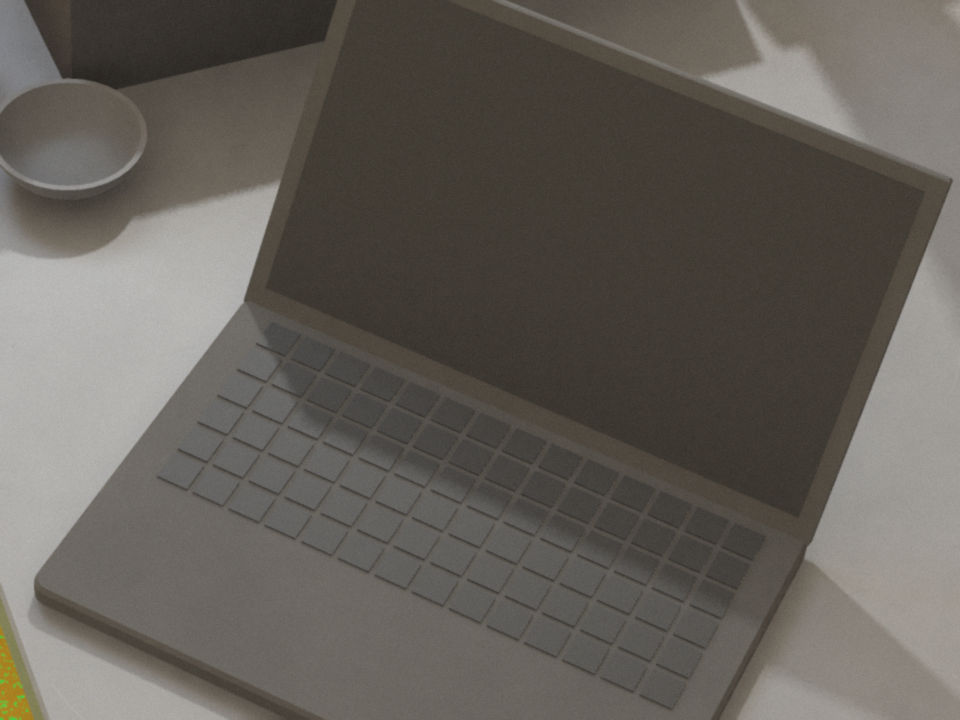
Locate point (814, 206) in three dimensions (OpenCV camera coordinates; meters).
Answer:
(0.152, -0.070, 1.327)

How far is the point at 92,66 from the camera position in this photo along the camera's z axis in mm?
1515

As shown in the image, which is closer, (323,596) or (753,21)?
(323,596)

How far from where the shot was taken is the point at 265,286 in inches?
56.11

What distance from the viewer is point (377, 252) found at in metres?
1.40

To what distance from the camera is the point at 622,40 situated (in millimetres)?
1595

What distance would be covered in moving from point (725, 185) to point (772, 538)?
167 millimetres

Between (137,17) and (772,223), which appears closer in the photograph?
(772,223)

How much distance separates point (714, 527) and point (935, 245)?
0.24 meters

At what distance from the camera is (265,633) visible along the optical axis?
130.1 cm

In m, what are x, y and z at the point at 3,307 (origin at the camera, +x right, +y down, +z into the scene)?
(-0.234, -0.026, 1.429)

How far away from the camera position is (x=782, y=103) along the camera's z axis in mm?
1573

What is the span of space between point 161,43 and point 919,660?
51.2 cm

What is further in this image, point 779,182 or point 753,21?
point 753,21

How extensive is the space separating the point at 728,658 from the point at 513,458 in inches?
5.74

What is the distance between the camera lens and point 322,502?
1.35 m

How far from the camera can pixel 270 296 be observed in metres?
1.43
